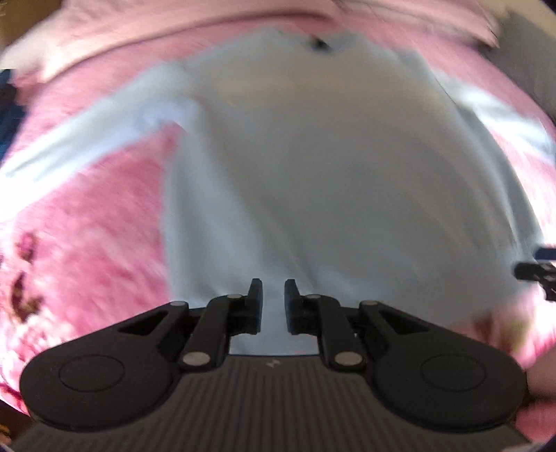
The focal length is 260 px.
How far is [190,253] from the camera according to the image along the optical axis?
19.9 centimetres

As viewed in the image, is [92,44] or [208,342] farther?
[92,44]

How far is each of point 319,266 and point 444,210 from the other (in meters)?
0.150

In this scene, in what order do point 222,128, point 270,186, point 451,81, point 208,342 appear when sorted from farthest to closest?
point 451,81 > point 222,128 > point 270,186 > point 208,342

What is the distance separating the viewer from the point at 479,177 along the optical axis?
252mm

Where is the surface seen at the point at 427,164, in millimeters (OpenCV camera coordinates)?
(178, -68, 256)

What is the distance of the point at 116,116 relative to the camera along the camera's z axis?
0.298 m

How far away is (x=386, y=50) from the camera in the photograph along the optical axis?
41.5cm

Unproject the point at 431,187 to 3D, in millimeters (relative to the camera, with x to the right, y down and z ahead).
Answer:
(169, -38, 238)

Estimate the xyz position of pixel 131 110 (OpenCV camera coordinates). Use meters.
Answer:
(-0.193, -0.156, 0.297)

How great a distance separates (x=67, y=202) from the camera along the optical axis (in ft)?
0.762

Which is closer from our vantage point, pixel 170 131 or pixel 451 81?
pixel 170 131

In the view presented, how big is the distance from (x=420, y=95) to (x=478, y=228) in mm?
245

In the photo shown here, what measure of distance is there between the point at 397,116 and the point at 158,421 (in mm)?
371

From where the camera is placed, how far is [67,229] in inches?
8.44

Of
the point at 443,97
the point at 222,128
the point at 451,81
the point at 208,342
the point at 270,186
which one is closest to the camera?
the point at 208,342

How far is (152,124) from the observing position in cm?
28.7

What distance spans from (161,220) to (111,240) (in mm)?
56

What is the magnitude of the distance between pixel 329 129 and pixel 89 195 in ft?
0.921

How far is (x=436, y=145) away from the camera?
275mm

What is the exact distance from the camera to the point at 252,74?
341 millimetres

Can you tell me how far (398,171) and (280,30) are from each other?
415 millimetres

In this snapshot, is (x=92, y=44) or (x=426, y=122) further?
(x=92, y=44)
